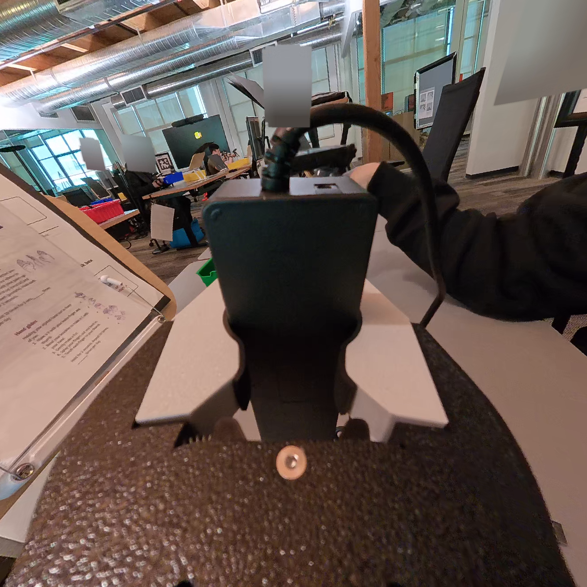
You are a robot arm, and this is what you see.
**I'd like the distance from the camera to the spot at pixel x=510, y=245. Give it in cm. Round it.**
33

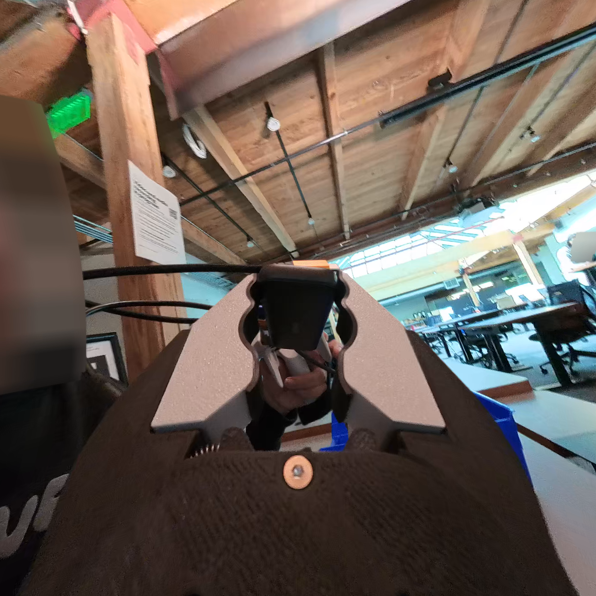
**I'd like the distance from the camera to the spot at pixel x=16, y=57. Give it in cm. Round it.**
138

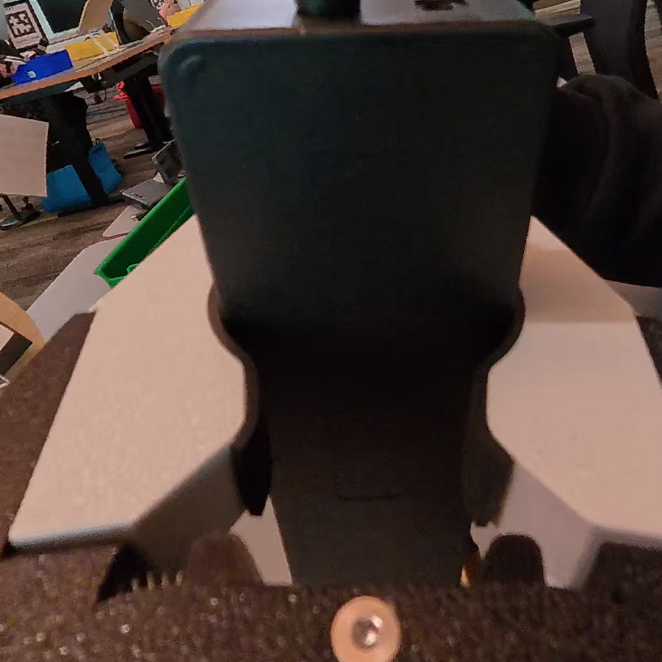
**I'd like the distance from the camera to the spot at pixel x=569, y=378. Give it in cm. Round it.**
8

